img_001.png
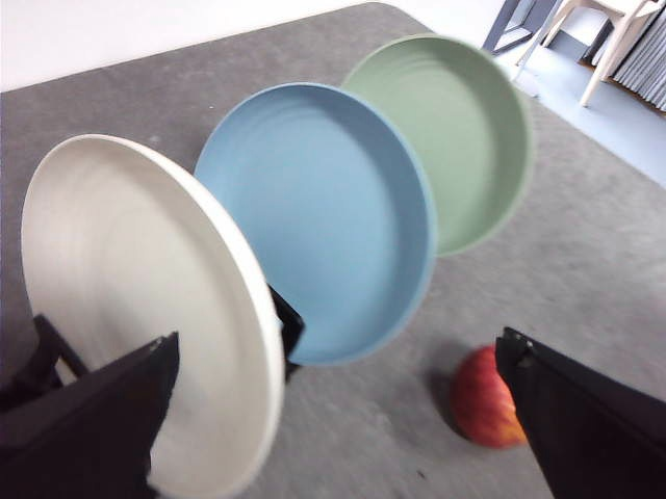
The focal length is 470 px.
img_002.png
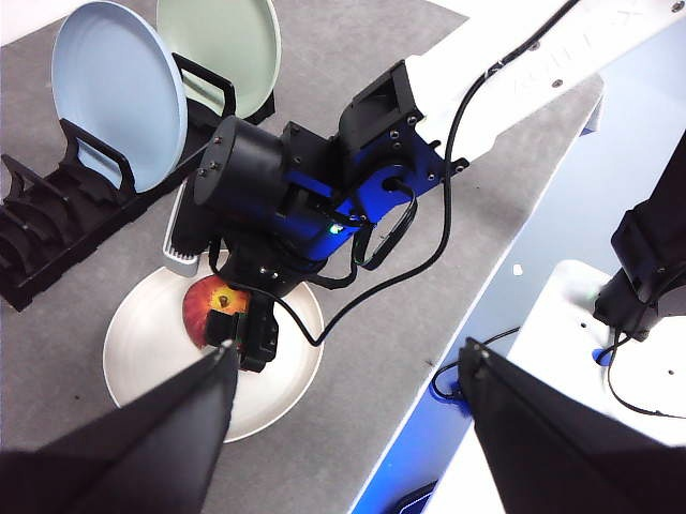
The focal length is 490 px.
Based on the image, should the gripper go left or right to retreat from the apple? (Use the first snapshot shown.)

left

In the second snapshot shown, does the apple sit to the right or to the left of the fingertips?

left

